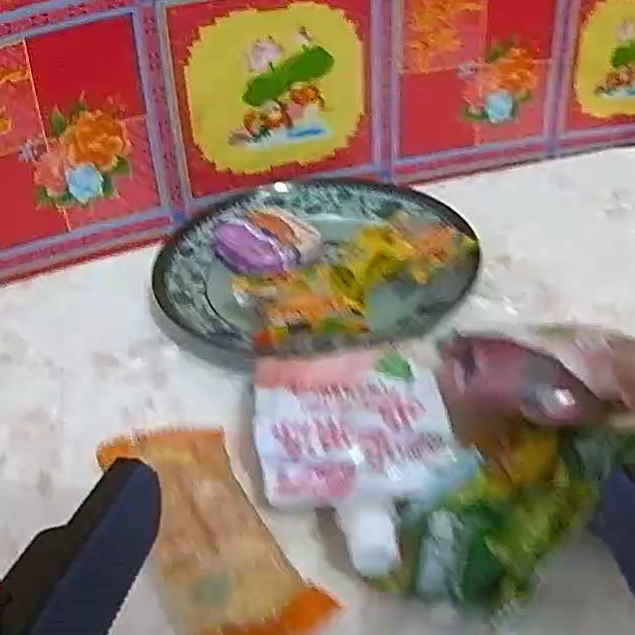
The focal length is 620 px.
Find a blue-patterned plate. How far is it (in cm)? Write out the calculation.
Pixel: (194, 294)
Edges: (153, 283), (478, 248)
Span in the image = √((478 − 153)² + (283 − 248)²) = 327 px
Real span ≈ 17.2 cm
Depth = focal length × real span / span in the image = 620 × 17.2 / 327 = 32.6 cm
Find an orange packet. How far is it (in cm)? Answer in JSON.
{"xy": [239, 602], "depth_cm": 16.5}
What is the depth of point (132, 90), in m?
0.33
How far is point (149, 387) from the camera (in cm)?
26.6
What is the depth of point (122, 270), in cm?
34.5
